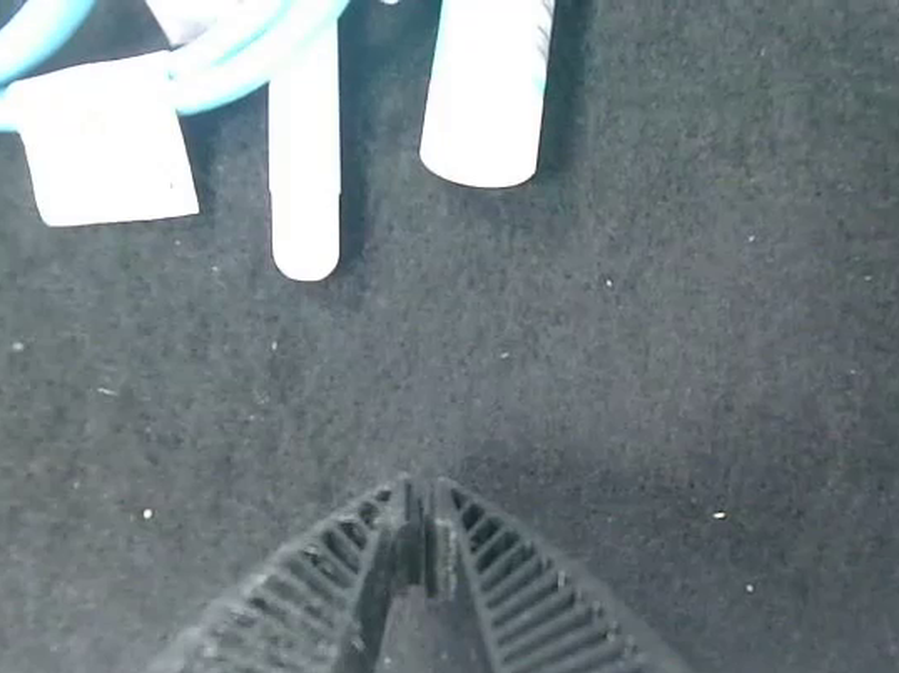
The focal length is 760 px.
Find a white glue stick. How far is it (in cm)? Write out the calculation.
Position in the image: (482, 101)
Edge pixels: (429, 85), (544, 97)
Apparent size = sqrt((544 - 429)^2 + (97 - 85)^2) = 116 px
Actual size ≈ 2.2 cm
Distance from the camera = focal length * actual size / apparent size = 760 * 2.2 / 116 = 14.4 cm
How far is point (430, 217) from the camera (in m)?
0.160
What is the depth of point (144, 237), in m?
0.164
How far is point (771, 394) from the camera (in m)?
0.154
